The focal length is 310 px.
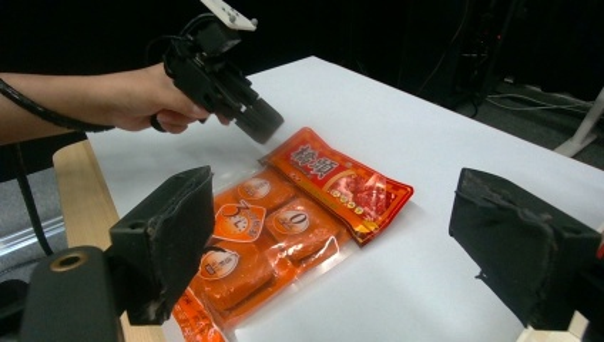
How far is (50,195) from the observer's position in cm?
135.2

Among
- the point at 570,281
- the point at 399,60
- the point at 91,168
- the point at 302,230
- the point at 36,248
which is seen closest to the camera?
the point at 570,281

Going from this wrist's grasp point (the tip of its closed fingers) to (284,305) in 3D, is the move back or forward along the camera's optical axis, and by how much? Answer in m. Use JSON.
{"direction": "forward", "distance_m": 0.152}

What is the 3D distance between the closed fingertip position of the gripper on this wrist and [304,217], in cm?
20.9

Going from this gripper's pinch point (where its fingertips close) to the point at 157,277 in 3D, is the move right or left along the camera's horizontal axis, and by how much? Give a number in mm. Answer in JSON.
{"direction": "left", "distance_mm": 40}

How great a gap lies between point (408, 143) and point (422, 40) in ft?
4.04

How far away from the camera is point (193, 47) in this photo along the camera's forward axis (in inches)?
11.96

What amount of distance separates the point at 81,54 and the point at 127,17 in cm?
19.1

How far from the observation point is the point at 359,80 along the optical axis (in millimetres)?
622

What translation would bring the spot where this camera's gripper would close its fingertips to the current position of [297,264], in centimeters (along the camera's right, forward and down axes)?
(-1.3, 17.4, 8.0)

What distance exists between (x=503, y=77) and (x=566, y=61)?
33.1cm

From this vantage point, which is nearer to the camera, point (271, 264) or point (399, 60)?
point (271, 264)

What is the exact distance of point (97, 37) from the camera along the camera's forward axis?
100.3 cm

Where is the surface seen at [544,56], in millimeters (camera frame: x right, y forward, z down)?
(1411, 1780, -662)

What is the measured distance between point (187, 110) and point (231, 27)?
0.321ft

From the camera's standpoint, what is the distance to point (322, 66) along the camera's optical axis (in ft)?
2.26

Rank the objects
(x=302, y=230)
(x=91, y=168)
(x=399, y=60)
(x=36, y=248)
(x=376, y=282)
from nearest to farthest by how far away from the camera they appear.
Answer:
(x=376, y=282), (x=302, y=230), (x=91, y=168), (x=36, y=248), (x=399, y=60)

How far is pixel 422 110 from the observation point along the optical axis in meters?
0.52

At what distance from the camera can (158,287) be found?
0.222 ft

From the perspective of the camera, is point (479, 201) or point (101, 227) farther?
point (101, 227)

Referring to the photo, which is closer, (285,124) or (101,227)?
(101,227)

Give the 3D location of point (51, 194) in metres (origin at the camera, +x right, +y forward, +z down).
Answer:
(-1.101, 1.357, 0.106)

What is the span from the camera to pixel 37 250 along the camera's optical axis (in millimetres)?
1127

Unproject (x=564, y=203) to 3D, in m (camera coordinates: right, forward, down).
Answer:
(0.293, 0.341, 0.036)

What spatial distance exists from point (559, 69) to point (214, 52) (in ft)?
7.15

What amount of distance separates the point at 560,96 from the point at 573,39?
1.028 ft

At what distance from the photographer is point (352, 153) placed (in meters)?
0.43
